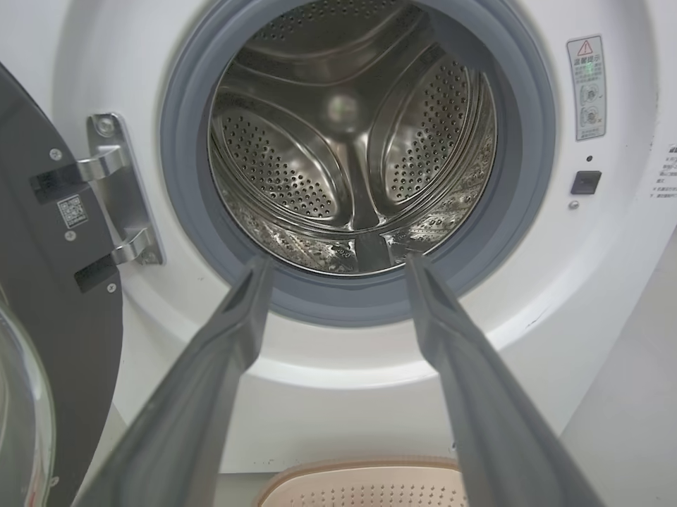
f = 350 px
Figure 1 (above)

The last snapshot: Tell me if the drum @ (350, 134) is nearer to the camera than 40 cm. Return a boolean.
false
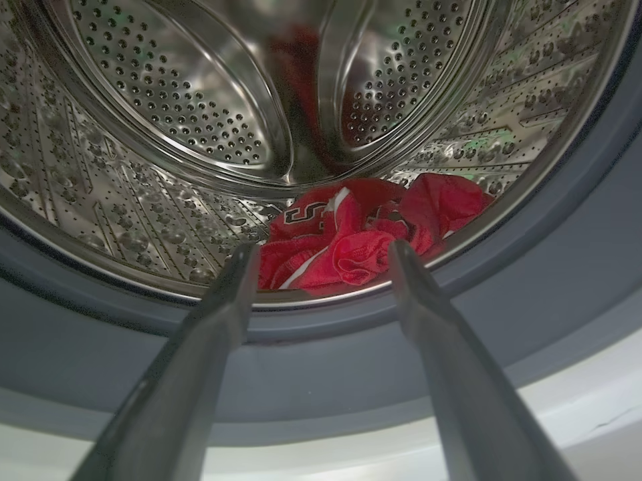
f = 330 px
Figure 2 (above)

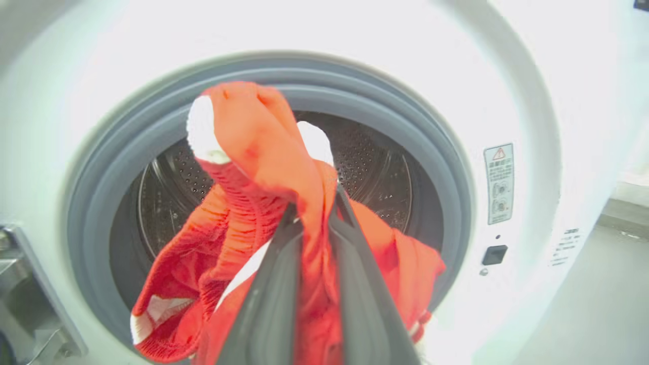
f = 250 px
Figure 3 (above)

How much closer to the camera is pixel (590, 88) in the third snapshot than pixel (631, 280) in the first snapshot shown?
17.5 cm
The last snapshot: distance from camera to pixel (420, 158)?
approx. 19.5 cm
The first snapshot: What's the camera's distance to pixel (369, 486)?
approx. 45.1 cm
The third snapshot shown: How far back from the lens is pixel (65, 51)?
approx. 13.1 cm
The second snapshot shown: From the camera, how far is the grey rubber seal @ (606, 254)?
approx. 14.0 cm
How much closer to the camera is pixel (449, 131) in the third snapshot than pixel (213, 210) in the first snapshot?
15.9 cm
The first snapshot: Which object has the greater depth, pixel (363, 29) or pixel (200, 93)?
pixel (363, 29)
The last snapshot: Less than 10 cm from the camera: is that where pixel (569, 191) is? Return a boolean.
false
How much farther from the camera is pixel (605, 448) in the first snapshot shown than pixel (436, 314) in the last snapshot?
29.0 cm
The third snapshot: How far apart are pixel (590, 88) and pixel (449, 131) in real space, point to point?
approx. 10.7 cm
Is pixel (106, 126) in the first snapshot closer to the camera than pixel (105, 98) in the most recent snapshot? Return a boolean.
false
